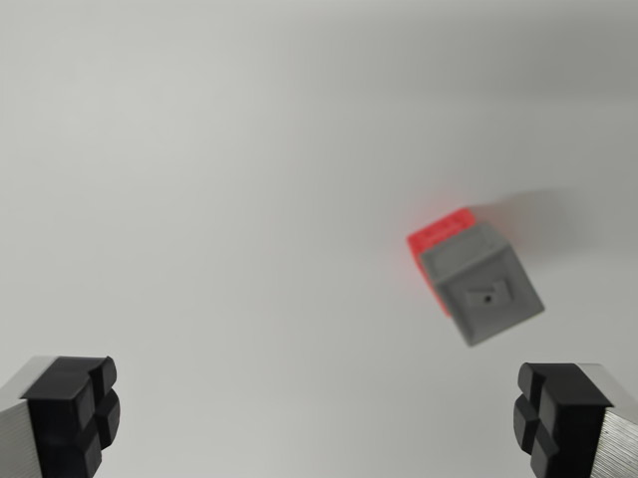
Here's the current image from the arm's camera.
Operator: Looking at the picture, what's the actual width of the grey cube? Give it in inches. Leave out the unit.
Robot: 2.1
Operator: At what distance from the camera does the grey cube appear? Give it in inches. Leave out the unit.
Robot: 12.6
